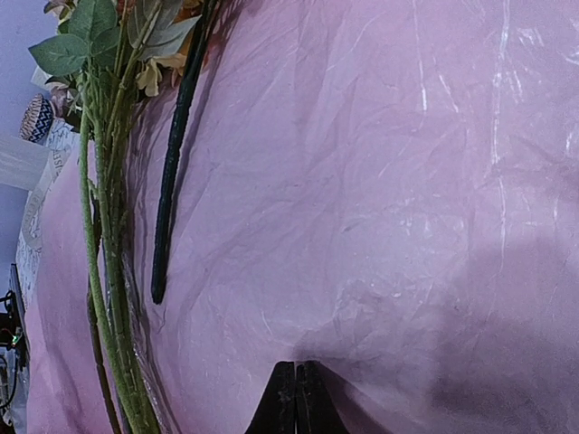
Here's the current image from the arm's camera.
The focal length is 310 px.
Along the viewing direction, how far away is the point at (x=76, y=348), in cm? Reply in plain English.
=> In camera coordinates, the point at (x=76, y=348) has a depth of 21.8 cm.
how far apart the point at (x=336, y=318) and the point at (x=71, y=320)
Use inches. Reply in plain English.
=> The point at (x=336, y=318) and the point at (x=71, y=320) are 10.7 in apart.
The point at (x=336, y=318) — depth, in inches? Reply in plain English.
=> The distance from the camera to the point at (x=336, y=318) is 3.9 in.
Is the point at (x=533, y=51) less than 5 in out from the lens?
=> Yes
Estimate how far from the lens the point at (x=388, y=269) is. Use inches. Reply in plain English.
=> The depth of the point at (x=388, y=269) is 3.7 in.
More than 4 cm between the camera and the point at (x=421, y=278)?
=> Yes
